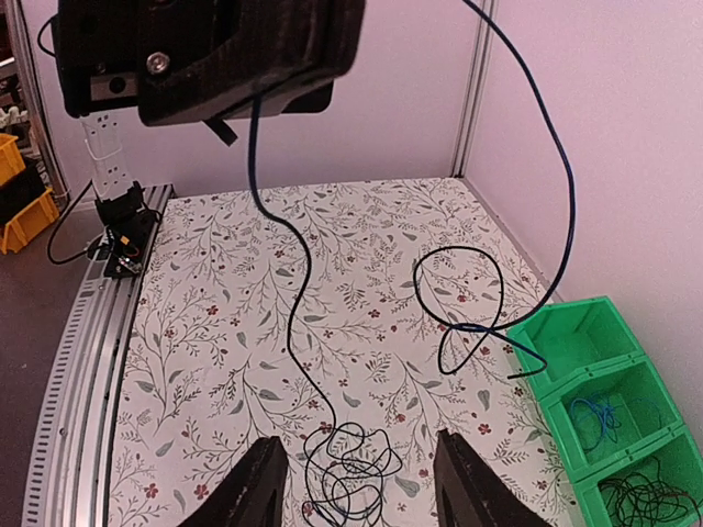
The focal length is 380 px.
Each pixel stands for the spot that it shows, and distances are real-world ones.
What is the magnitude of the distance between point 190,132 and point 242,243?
12.37 inches

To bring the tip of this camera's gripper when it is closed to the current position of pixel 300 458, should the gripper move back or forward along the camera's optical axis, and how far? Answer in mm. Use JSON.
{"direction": "forward", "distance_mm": 297}

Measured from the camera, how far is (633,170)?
0.430 m

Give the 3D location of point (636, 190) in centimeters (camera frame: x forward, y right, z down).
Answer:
(43.1, 41.2, -10.3)

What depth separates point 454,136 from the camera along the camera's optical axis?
2.949 ft

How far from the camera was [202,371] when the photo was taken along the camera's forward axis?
1.531 ft

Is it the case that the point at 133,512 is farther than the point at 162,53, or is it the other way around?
the point at 133,512

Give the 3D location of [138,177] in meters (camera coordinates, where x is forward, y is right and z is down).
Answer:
(0.792, -0.519, -0.203)

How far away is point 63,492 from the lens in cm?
30.1

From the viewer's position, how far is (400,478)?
0.377 metres

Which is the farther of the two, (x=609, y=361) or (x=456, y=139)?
(x=456, y=139)

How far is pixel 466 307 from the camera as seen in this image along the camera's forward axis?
581mm

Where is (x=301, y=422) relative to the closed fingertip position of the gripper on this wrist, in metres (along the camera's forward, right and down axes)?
(0.332, -0.064, 0.144)

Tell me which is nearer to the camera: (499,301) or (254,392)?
(254,392)

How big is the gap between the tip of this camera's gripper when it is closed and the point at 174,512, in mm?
380

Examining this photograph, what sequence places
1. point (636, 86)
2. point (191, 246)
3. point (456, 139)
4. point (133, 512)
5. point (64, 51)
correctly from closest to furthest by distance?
1. point (64, 51)
2. point (133, 512)
3. point (636, 86)
4. point (191, 246)
5. point (456, 139)

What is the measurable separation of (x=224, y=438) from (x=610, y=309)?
573 millimetres

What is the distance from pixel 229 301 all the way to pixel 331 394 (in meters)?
0.225

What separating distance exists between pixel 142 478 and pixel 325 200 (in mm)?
624

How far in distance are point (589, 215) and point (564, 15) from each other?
35.7cm

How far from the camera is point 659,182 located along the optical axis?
38.6cm

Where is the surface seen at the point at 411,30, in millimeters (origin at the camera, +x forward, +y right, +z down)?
(701, 126, -501)

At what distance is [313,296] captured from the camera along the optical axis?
1.916 ft

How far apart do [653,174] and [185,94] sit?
0.563 m

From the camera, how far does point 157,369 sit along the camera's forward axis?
1.507ft

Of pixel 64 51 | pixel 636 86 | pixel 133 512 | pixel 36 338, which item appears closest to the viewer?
pixel 64 51

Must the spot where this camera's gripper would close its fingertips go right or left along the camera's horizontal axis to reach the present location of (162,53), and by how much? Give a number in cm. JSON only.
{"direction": "left", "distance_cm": 5.3}
